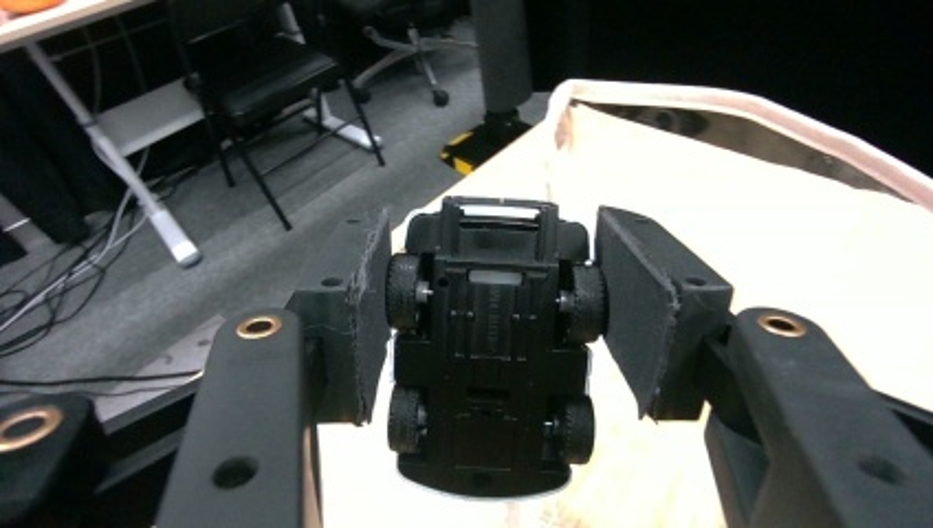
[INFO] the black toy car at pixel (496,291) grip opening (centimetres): 4.3
